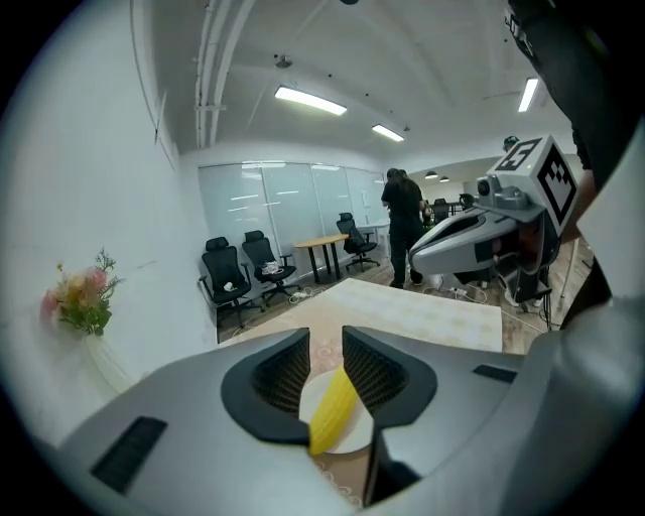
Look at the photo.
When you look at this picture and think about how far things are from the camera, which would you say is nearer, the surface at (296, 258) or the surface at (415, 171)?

I'd say the surface at (296, 258).

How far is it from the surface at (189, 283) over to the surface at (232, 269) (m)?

They're about 0.86 meters apart.

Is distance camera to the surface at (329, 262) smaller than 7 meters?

yep

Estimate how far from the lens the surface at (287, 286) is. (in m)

The surface at (287, 286) sits about 2.53 meters away.

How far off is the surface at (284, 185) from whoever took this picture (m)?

It's about 2.77 meters away.

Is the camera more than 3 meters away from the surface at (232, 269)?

nope

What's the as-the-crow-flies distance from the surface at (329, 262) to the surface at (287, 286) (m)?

0.99 meters

